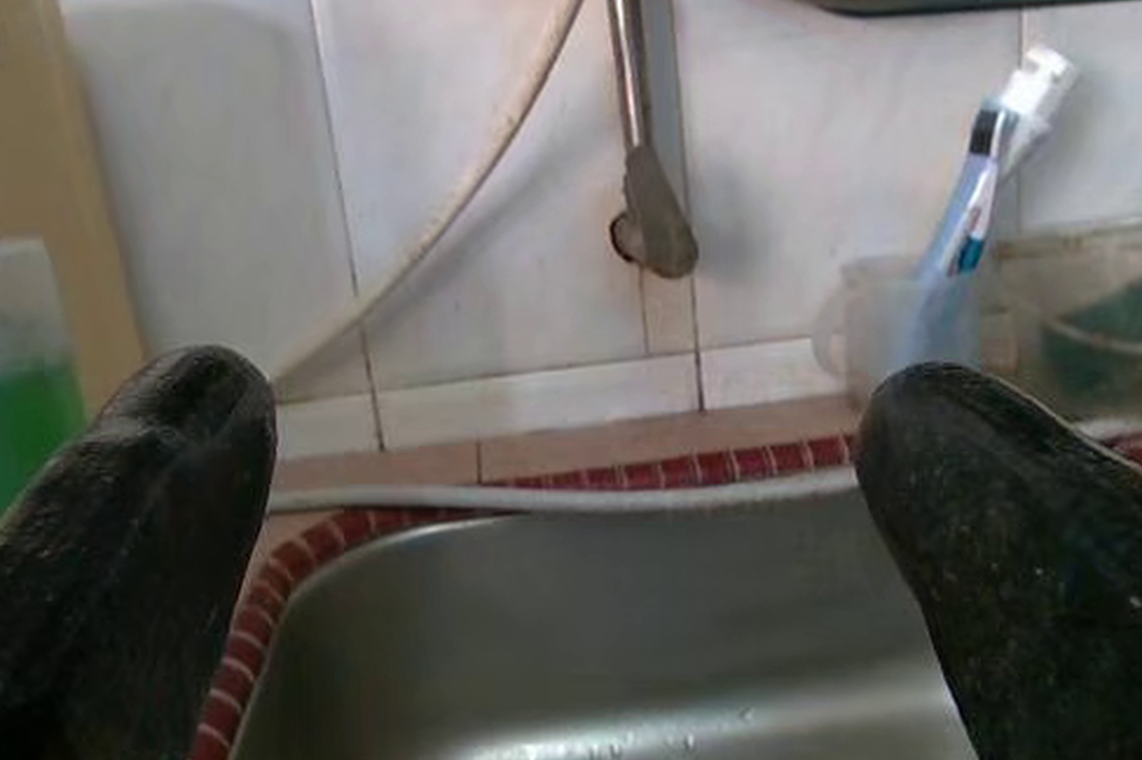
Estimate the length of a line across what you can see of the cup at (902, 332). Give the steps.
Physical span ≈ 8.6 cm
Edges: (815, 332), (981, 332)
Apparent span = 981 - 815 = 166 px
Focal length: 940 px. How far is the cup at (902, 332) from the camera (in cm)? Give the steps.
Distance from the camera = focal length * physical span / apparent span = 940 * 8.6 / 166 = 48.7 cm
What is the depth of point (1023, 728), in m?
0.074
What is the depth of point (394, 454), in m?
0.551
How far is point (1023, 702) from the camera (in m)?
0.074
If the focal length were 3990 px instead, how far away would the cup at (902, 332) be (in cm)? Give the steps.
Distance from the camera = focal length * physical span / apparent span = 3990 * 8.6 / 166 = 206.7 cm
